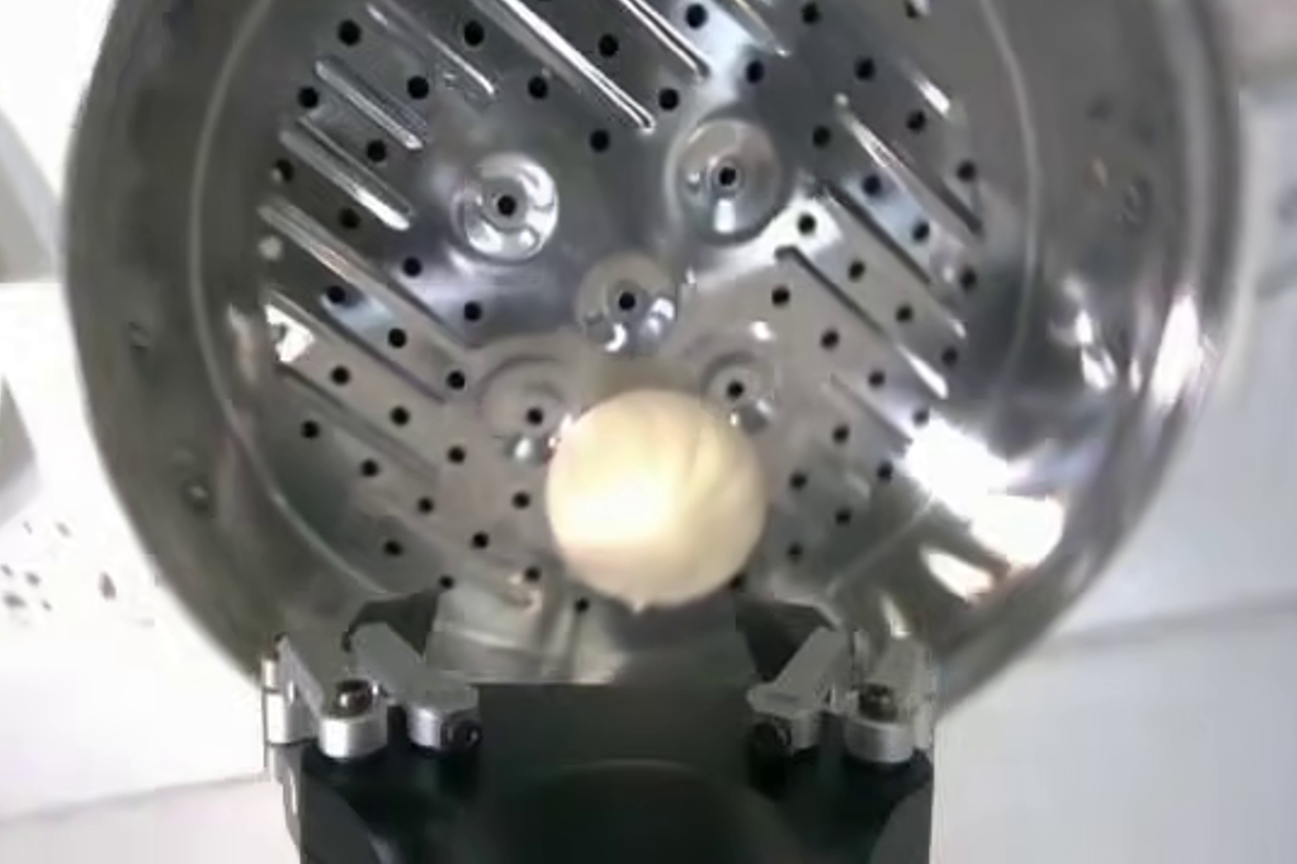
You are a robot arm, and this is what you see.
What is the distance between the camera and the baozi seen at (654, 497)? 24.9 cm
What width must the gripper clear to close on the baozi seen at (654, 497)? 7.3 cm
